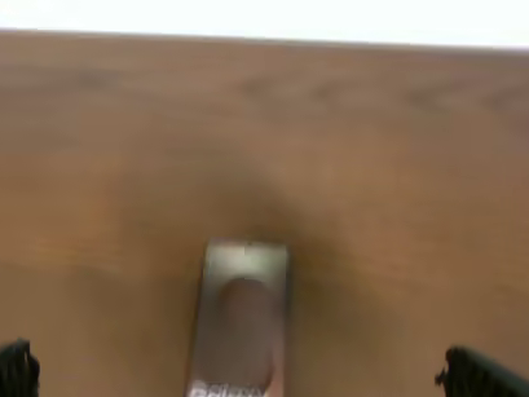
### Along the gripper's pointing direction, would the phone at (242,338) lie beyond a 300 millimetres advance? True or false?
false

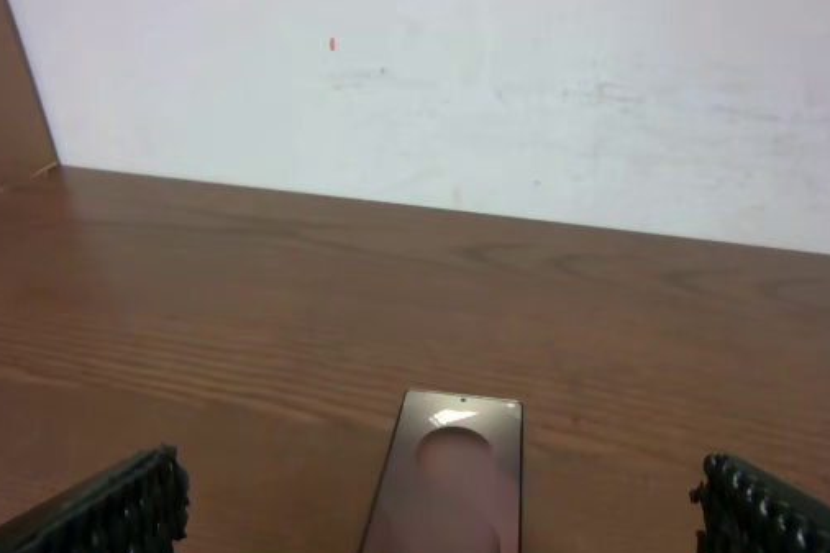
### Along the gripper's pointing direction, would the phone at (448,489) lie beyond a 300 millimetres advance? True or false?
false

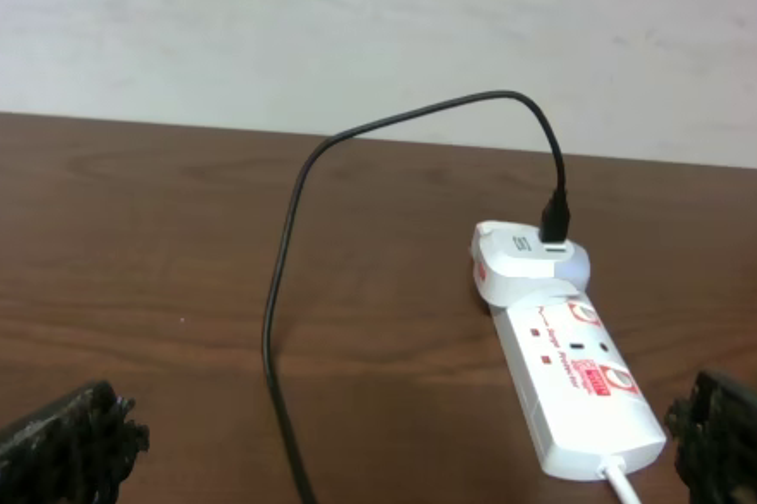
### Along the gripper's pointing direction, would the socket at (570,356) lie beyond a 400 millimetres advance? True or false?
false

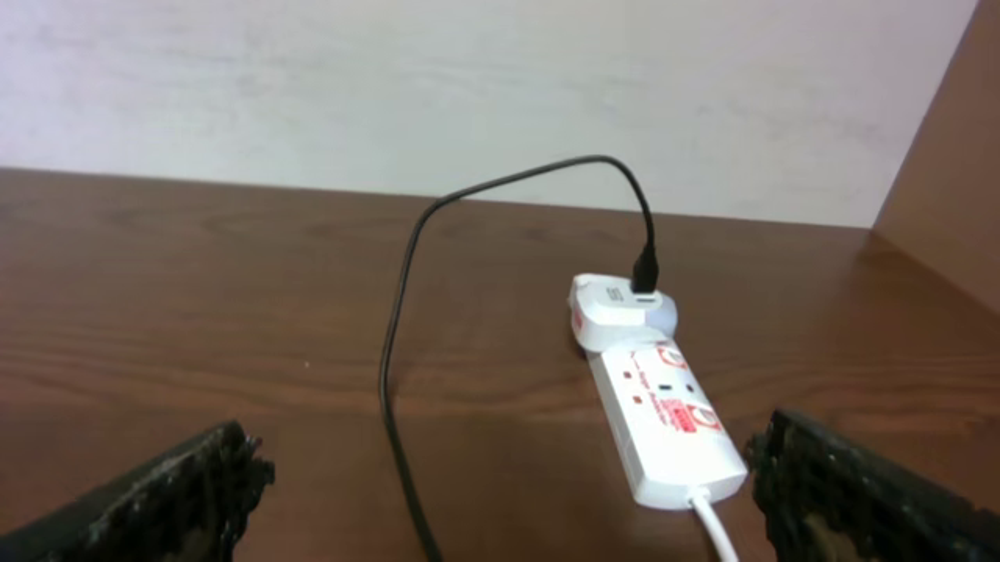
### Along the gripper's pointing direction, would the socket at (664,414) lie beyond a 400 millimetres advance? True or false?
false

